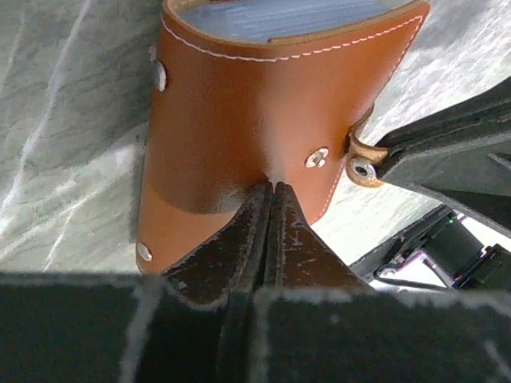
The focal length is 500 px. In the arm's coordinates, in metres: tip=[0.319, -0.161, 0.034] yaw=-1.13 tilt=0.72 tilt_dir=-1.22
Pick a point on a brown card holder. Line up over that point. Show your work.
Brown card holder: pixel (261, 105)
Going straight down, the gripper lands at: (220, 134)
Offset right in the image ≈ -0.002 m
Offset up in the image ≈ 0.042 m
Image right, in the arm's axes = (cos(yaw), sin(yaw)) = (cos(-1.13), sin(-1.13)) = (0.427, -0.904)
Image up, in the arm's axes = (-sin(yaw), cos(yaw)) = (0.904, 0.427)
Move = offset right × image right + offset up × image up = -0.002 × (0.427, -0.904) + 0.042 × (0.904, 0.427) = (0.037, 0.020) m
Target = tip + move = (0.319, -0.161) + (0.037, 0.020) = (0.356, -0.141) m
Distance to move = √(0.037² + 0.020²) = 0.042 m
Lined up to begin with (within 0.02 m)? 0.042 ≥ 0.02, so no
